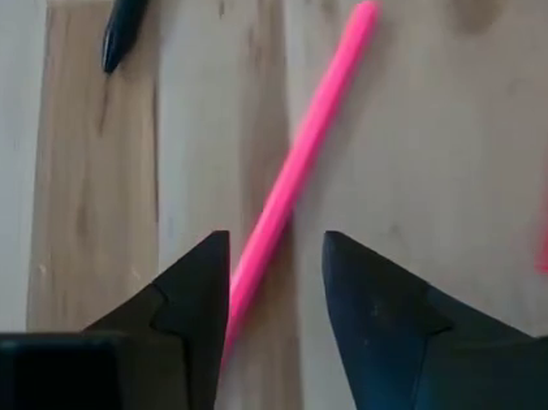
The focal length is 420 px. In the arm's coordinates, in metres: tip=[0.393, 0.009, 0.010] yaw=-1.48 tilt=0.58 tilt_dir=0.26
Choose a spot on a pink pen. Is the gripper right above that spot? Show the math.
Pink pen: pixel (258, 251)
Spot straight below the gripper: (285, 256)
Offset right in the image ≈ -0.008 m
Offset up in the image ≈ 0.002 m
Image right, in the arm's axes = (cos(yaw), sin(yaw)) = (cos(-1.48), sin(-1.48)) = (0.091, -0.996)
Image up, in the arm's axes = (-sin(yaw), cos(yaw)) = (0.996, 0.091)
Move = offset right · image right + offset up · image up = -0.008 · (0.091, -0.996) + 0.002 · (0.996, 0.091) = (0.001, 0.008) m
New position = tip + move = (0.393, 0.009) + (0.001, 0.008) = (0.394, 0.017) m
Distance to move = √(0.001² + 0.008²) = 0.008 m
Lined up (within 0.02 m)? 0.008 < 0.02, so yes
